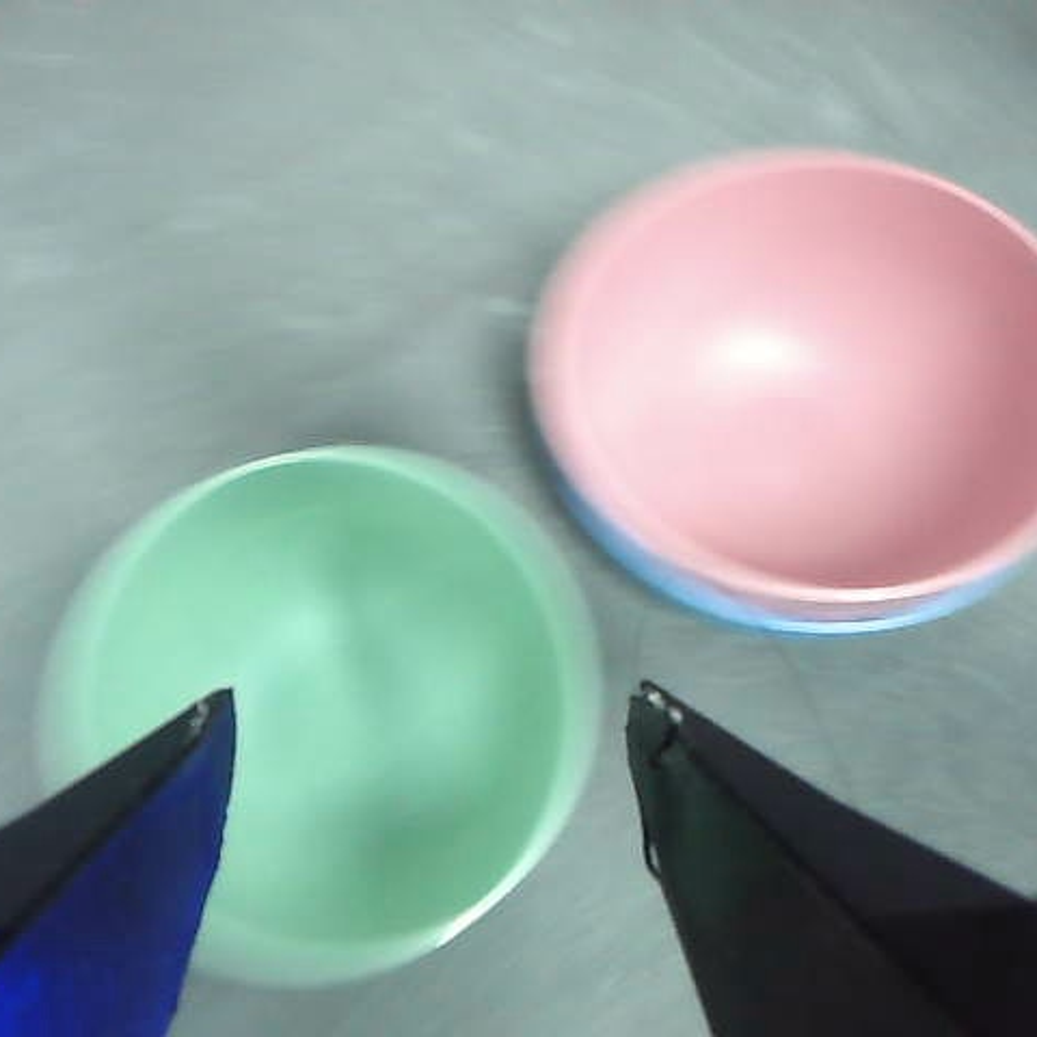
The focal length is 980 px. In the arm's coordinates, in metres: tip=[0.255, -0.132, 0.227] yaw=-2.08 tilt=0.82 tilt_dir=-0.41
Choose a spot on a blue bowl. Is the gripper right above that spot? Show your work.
Blue bowl: pixel (679, 588)
Where the gripper would land: (503, 884)
Error right in the picture ≈ 0.058 m
Error up in the picture ≈ 0.092 m
Picture right, in the arm's axes = (cos(yaw), sin(yaw)) = (cos(-2.08), sin(-2.08)) = (-0.487, -0.873)
Picture up, in the arm's axes = (-sin(yaw), cos(yaw)) = (0.873, -0.487)
Move = error right × picture right + error up × picture up = 0.058 × (-0.487, -0.873) + 0.092 × (0.873, -0.487) = (0.052, -0.095) m
New position = tip + move = (0.255, -0.132) + (0.052, -0.095) = (0.307, -0.227) m
Distance to move = √(0.052² + (-0.095)²) = 0.108 m
Lined up (within 0.02 m)? 0.108 ≥ 0.02, so no
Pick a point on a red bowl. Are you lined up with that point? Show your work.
Red bowl: pixel (817, 379)
Where the gripper would land: (503, 884)
Error right in the picture ≈ 0.120 m
Error up in the picture ≈ 0.178 m
Picture right, in the arm's axes = (cos(yaw), sin(yaw)) = (cos(-2.08), sin(-2.08)) = (-0.487, -0.873)
Picture up, in the arm's axes = (-sin(yaw), cos(yaw)) = (0.873, -0.487)
Move = error right × picture right + error up × picture up = 0.120 × (-0.487, -0.873) + 0.178 × (0.873, -0.487) = (0.097, -0.191) m
New position = tip + move = (0.255, -0.132) + (0.097, -0.191) = (0.352, -0.323) m
Distance to move = √(0.097² + (-0.191)²) = 0.214 m
Lined up (within 0.02 m)? 0.214 ≥ 0.02, so no
